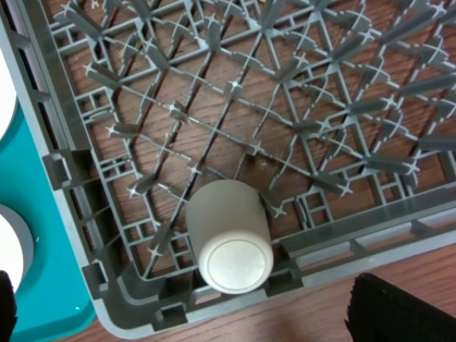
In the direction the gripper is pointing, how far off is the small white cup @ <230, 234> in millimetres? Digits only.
136
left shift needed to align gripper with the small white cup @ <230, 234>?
no
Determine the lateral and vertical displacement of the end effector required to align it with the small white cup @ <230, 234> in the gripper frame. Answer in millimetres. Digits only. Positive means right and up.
(35, -81)
